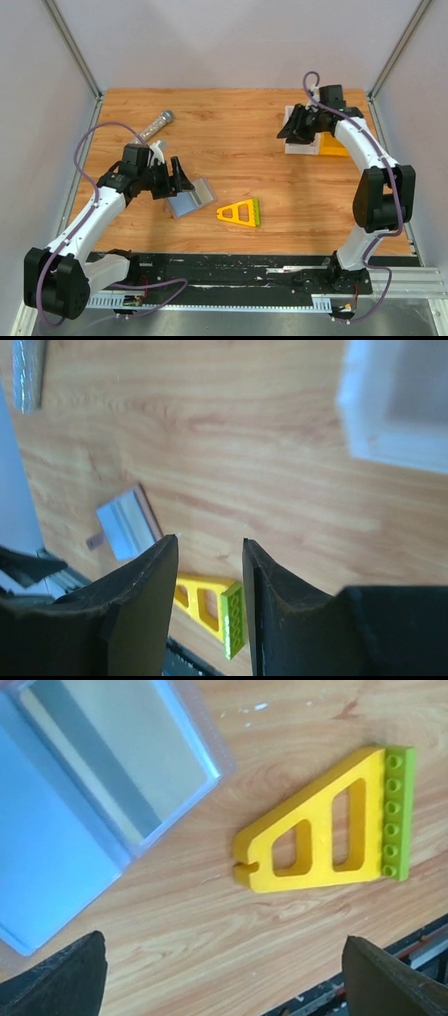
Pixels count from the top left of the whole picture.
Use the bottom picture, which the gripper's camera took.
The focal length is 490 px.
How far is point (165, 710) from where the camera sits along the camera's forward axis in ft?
0.781

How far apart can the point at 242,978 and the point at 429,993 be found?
9.49 inches

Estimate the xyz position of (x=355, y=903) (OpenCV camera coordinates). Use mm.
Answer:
(104, 44, 384)

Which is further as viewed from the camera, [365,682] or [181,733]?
[365,682]

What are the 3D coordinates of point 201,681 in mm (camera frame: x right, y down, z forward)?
(-12, -84, 257)

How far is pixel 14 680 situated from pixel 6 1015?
0.158 meters

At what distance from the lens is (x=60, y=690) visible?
0.682 ft

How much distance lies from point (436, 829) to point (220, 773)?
250mm

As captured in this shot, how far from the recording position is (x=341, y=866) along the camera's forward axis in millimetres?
352

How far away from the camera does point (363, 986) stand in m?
0.125

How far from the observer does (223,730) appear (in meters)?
0.271

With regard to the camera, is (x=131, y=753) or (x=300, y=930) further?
(x=300, y=930)

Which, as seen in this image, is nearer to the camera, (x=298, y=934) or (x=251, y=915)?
(x=251, y=915)

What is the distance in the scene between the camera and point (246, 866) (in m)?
0.294

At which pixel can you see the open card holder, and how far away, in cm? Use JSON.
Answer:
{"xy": [22, 805], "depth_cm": 20.8}

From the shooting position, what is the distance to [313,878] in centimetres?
32.1

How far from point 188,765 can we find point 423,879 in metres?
0.278

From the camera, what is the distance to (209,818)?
0.279 m
